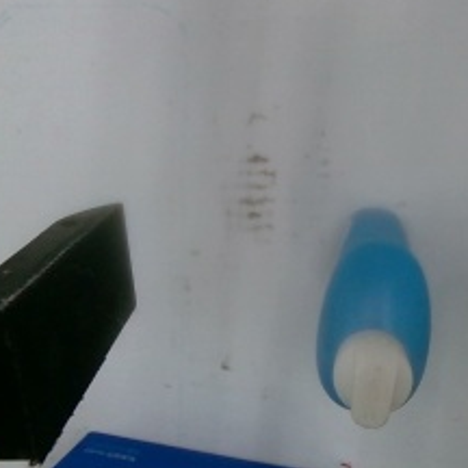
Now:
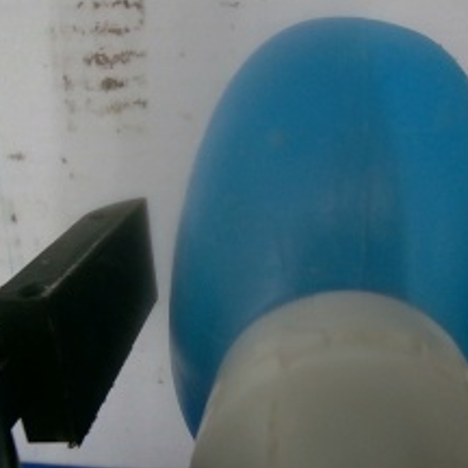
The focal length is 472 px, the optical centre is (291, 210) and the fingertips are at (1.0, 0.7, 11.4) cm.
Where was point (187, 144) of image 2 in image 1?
[293, 250]
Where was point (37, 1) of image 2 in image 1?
[217, 170]
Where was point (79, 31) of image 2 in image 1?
[237, 186]
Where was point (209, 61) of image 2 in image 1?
[309, 205]
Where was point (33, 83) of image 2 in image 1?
[209, 213]
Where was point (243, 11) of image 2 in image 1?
[330, 180]
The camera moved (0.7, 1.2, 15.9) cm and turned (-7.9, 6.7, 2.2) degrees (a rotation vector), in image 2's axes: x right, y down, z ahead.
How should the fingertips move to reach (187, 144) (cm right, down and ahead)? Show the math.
In image 1: (293, 250)
Lens distortion: small
With the camera's turn undone = (293, 250) rotated by (7.9, -6.7, -2.2) degrees = (238, 186)
Disparity in x = 238 - 187 = 51 px
Pixels from centre = 238 - 291 = -53 px
Depth = (focal length * move right - pixels from centre * move ahead) / disparity = (472 * 0.7 - (-53) * 15.9) / 51 = (330.4 - (-842.7)) / 51 = 1173.1 / 51 = 23.0 cm
Right of the camera = (x - centre x) * depth / focal length = (187 - 291) * 23.0 / 472 = -5.1 cm
Down from the camera = (y - centre y) * depth / focal length = (144 - 210) * 23.0 / 472 = -3.2 cm
Offset = (right, down, depth) - fingertips = (-5.1, -3.2, 23.0) - (1.0, 0.7, 11.4) = (-6.1, -3.9, 11.6) cm
Between the fingers? no
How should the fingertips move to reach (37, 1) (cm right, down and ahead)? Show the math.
In image 1: (217, 170)
Lens distortion: small
With the camera's turn undone = (217, 170) rotated by (7.9, -6.7, -2.2) degrees = (154, 105)
Disparity in x = 154 - 37 = 117 px
Pixels from centre = 154 - 291 = -137 px
Depth = (focal length * move right - pixels from centre * move ahead) / disparity = (472 * 0.7 - (-137) * 15.9) / 117 = (330.4 - (-2178.3)) / 117 = 2508.7 / 117 = 21.4 cm
Right of the camera ≈ -11.6 cm
Down from the camera ≈ -9.7 cm
Offset = (right, down, depth) - fingertips = (-11.6, -9.7, 21.4) - (1.0, 0.7, 11.4) = (-12.6, -10.4, 10.0) cm
Between the fingers? no
